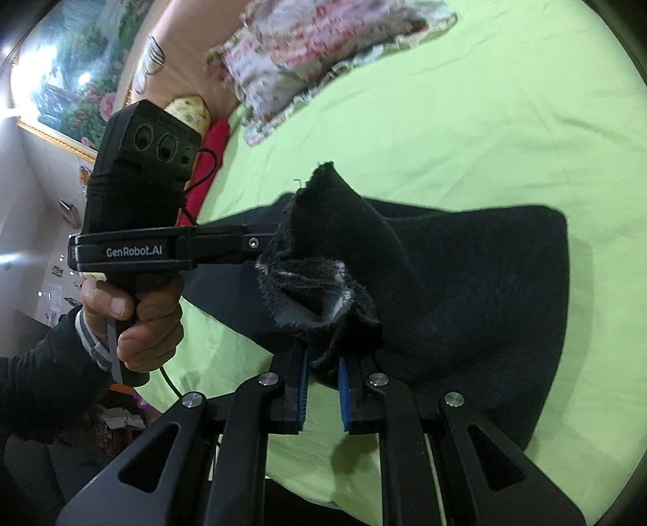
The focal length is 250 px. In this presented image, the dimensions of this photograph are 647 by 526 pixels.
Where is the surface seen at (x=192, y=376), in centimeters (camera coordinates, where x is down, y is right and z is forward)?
(16.3, -19.0, 30.9)

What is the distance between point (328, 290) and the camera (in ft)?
0.302

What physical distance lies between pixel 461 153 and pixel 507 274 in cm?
10.3

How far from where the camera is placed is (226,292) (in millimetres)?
277

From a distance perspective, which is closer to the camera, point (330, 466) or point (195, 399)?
point (195, 399)

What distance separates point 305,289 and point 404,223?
3.75 inches

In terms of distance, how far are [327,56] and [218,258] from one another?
379 mm

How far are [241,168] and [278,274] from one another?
421 millimetres

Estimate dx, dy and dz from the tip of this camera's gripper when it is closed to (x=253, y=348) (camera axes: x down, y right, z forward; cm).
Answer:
(4.7, -7.0, 10.8)

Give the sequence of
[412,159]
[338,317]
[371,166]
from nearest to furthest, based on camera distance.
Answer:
[338,317] < [412,159] < [371,166]

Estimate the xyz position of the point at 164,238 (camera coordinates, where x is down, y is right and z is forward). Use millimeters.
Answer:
(-14, -76, 103)

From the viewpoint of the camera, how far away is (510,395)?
81 millimetres

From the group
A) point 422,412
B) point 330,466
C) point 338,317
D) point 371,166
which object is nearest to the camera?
point 422,412

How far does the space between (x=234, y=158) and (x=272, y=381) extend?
21.01 inches

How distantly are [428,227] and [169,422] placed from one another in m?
0.162

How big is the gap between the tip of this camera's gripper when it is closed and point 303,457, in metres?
0.122

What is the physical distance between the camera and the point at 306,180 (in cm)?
27.9

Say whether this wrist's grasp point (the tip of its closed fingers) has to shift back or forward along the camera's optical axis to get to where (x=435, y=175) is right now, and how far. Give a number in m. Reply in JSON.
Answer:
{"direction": "forward", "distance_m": 0.039}

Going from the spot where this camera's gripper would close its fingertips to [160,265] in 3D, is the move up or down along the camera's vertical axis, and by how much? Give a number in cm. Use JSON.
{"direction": "up", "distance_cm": 3.7}

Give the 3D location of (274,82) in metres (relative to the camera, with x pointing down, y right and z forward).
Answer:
(-0.328, -0.082, 0.351)

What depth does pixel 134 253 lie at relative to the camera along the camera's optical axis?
97mm

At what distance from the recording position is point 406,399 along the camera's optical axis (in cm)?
6.6

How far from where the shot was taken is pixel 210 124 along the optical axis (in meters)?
0.556

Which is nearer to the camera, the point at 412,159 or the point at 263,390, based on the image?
the point at 263,390

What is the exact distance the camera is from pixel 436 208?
0.524ft

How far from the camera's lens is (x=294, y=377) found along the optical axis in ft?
0.268

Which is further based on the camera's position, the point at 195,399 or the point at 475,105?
the point at 475,105
